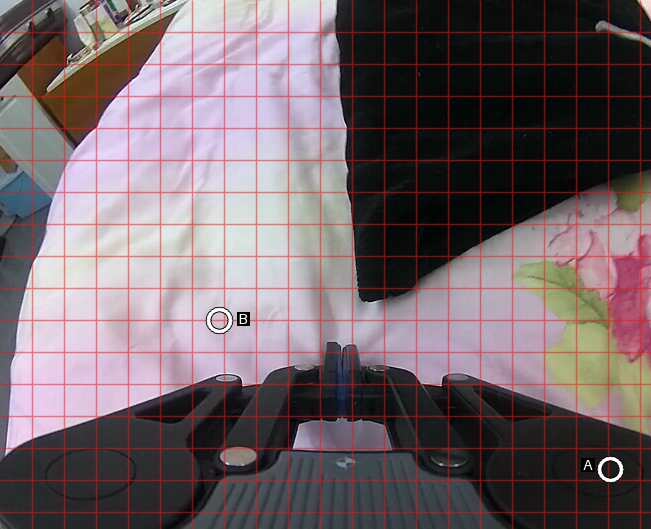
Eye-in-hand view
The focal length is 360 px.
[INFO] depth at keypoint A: 1.7 in
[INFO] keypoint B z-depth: 6.1 in
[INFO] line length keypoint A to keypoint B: 6.0 in
